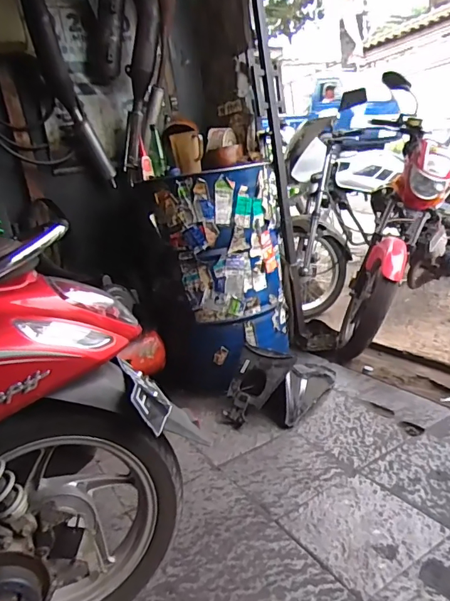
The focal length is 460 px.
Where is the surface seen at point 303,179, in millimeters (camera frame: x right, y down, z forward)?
(412, -636, 2389)

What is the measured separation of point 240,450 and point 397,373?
0.787 meters

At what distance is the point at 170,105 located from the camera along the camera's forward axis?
2002 millimetres

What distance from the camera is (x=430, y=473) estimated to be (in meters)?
1.235

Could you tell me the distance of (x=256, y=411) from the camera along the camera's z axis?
1588 millimetres

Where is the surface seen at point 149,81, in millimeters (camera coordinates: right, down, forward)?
(-304, -879, 1835)

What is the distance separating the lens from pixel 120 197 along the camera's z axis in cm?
202.0

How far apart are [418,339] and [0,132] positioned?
1939 millimetres

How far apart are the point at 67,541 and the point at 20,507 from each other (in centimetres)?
9.3

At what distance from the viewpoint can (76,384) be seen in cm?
76.1

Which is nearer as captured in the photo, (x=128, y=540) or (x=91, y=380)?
(x=91, y=380)

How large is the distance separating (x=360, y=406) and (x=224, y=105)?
1.425 m

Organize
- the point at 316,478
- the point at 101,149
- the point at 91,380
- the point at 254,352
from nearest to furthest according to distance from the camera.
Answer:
1. the point at 91,380
2. the point at 316,478
3. the point at 254,352
4. the point at 101,149

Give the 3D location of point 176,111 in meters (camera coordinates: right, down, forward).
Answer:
(-0.218, -0.846, 2.049)

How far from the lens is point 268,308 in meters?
1.828

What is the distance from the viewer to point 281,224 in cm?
199.7

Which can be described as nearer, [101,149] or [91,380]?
[91,380]

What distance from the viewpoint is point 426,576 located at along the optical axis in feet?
3.103

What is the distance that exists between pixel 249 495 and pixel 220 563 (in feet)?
0.722

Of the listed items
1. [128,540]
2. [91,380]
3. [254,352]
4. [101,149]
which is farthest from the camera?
[101,149]

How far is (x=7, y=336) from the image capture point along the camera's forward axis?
2.387ft

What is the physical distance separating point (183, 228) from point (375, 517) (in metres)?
1.097

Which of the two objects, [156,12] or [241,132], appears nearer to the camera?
[156,12]
